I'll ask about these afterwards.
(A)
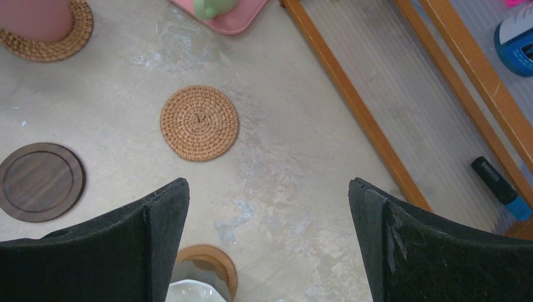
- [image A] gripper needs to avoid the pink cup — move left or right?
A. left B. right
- B
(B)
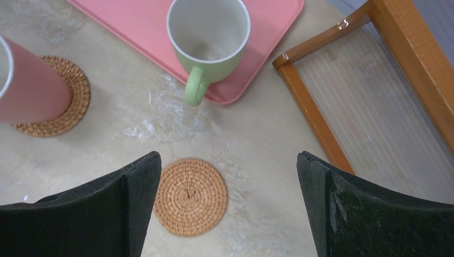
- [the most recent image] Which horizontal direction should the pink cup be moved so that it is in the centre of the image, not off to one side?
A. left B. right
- B
